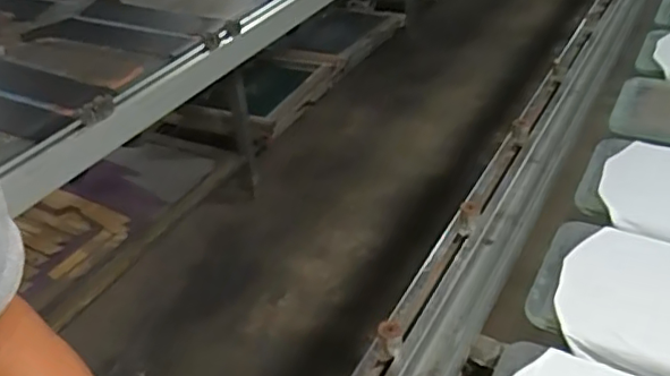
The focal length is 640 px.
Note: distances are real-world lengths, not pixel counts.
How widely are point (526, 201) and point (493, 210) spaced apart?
67mm

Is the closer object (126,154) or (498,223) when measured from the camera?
(498,223)

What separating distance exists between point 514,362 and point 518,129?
1.334 feet

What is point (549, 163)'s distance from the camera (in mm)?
991

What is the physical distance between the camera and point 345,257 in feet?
6.386

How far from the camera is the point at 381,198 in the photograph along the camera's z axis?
86.83 inches

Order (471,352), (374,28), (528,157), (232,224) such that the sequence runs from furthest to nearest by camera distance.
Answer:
(374,28), (232,224), (528,157), (471,352)

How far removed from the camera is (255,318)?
1.765m

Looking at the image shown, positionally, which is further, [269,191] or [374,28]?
[374,28]

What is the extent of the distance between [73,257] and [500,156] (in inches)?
42.13

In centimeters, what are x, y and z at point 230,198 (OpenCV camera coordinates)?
(-34.9, 3.6, 212.8)

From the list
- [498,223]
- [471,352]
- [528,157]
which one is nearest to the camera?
[471,352]

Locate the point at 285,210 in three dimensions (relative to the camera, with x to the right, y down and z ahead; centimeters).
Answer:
(-16.6, 7.3, 212.1)

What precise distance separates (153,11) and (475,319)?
117.5cm

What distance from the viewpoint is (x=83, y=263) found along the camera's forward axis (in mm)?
1553

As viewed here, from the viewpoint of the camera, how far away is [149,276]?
1829 mm

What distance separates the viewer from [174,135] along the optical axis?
206.8 cm

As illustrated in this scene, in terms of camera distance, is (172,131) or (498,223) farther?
(172,131)

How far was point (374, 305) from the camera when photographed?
178.8 cm

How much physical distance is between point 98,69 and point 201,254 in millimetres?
775

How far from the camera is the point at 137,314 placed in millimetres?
1725

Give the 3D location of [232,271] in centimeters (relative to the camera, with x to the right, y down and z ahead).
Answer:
(-30.4, 24.7, 189.8)

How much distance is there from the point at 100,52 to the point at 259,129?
0.667 meters
